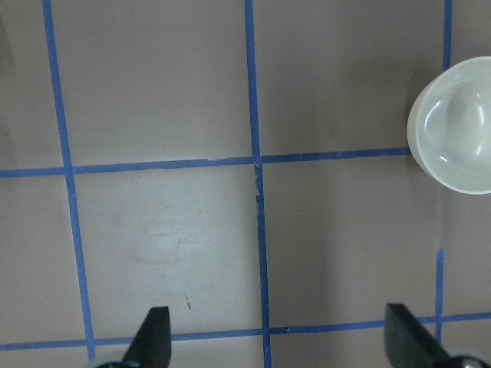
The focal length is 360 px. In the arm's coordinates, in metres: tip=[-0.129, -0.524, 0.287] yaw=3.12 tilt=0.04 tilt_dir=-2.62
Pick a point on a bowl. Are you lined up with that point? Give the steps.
Bowl: pixel (456, 126)
Going straight down, the gripper lands at: (250, 208)
Offset right in the image: about 0.264 m
Offset up in the image: about 0.100 m
Image right, in the arm's axes = (cos(yaw), sin(yaw)) = (cos(3.12), sin(3.12)) = (-1.000, 0.022)
Image up, in the arm's axes = (-sin(yaw), cos(yaw)) = (-0.022, -1.000)
Move = offset right * image right + offset up * image up = 0.264 * (-1.000, 0.022) + 0.100 * (-0.022, -1.000) = (-0.266, -0.094) m
Goal = tip + move = (-0.129, -0.524) + (-0.266, -0.094) = (-0.395, -0.618) m
Length of the move = sqrt((-0.266)^2 + (-0.094)^2) = 0.282 m
Lined up (within 0.02 m)? 0.282 >= 0.02, so no
